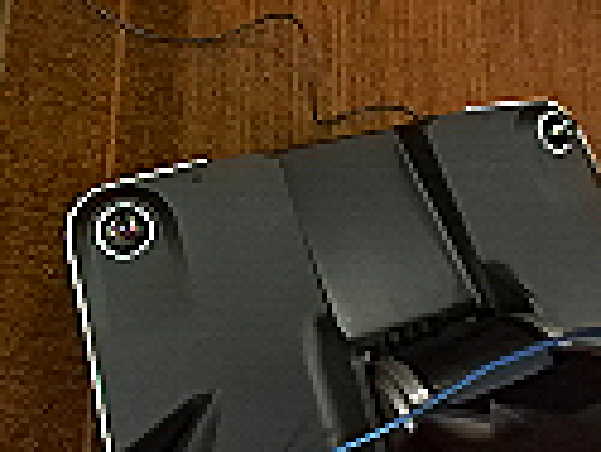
[INFO] the jointed bar at [512, 391] camera distance: 347 mm
[INFO] viewer distance to the spot at [40, 382]: 617 mm
[INFO] distant one of the spot at [45, 60], the spot at [516, 93]: The spot at [516, 93]
[INFO] farther item, the spot at [300, 223] vs the spot at [396, 98]: The spot at [396, 98]
[INFO] the spot at [74, 108] camera depth: 658 mm
[INFO] 3D distance between the jointed bar at [512, 391] and the spot at [300, 223]: 239 mm
[INFO] the spot at [382, 209] camera range: 526 mm
